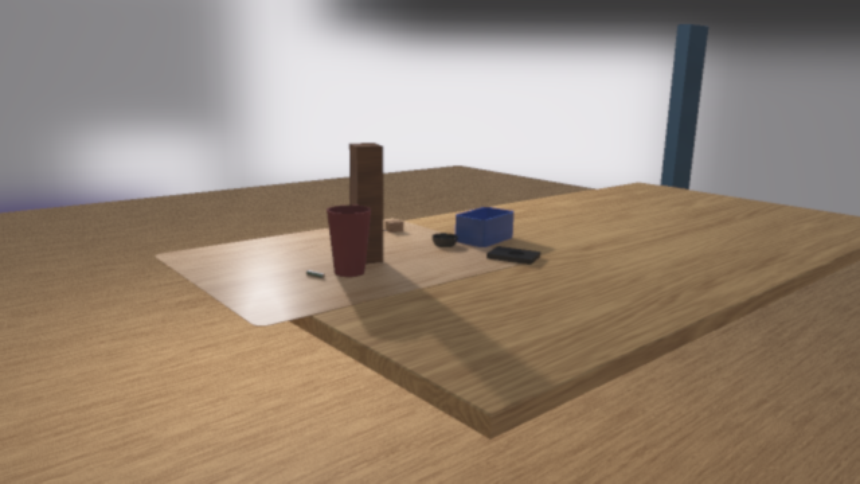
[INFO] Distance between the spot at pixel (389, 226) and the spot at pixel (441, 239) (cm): 16.1 centimeters
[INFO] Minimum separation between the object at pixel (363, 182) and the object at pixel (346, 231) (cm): 1.2 centimeters
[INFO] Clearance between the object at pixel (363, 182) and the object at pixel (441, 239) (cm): 12.6 centimeters
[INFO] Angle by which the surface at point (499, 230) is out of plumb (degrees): 0 degrees
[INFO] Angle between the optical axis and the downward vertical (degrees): 75 degrees
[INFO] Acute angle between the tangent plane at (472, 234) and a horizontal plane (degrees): 90 degrees
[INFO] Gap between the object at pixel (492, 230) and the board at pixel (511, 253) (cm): 3.2 centimeters
